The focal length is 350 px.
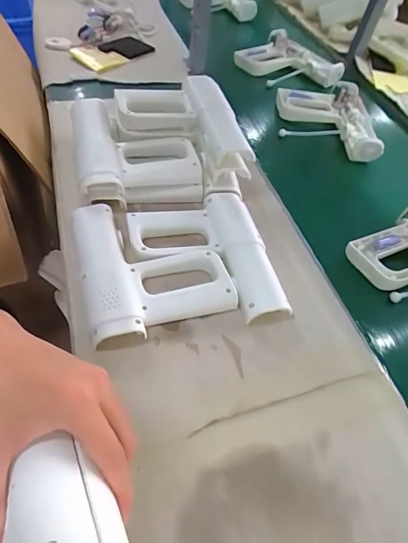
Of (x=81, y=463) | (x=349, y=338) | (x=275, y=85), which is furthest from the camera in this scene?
(x=275, y=85)

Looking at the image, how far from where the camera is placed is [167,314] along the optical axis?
1.381ft

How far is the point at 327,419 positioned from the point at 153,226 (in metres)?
0.327

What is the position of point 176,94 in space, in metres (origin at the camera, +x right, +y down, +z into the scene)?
(-0.046, -0.296, 0.583)

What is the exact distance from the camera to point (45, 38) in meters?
0.804

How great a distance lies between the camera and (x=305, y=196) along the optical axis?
69.7cm

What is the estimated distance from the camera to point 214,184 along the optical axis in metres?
0.536

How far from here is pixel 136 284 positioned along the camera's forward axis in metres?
0.436

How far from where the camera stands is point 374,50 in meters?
0.897

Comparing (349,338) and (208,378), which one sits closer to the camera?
(208,378)

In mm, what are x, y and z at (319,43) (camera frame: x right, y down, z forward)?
(332, -656, 999)

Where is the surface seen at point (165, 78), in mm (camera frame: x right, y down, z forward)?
(-81, -412, 742)

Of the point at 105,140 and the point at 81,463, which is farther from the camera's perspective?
the point at 105,140

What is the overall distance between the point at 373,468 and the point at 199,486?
17.5 centimetres

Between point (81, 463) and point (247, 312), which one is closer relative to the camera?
point (81, 463)

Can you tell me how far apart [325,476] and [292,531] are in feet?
0.192

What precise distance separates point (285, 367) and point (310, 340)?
5.1cm

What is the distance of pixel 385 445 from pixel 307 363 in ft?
0.357

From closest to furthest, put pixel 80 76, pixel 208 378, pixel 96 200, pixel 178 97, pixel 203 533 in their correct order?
pixel 203 533, pixel 208 378, pixel 96 200, pixel 178 97, pixel 80 76

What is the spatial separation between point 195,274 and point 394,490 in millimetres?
316

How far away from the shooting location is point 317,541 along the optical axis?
31.1 centimetres

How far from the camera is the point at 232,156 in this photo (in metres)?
0.500

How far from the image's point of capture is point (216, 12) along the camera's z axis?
101.0 centimetres
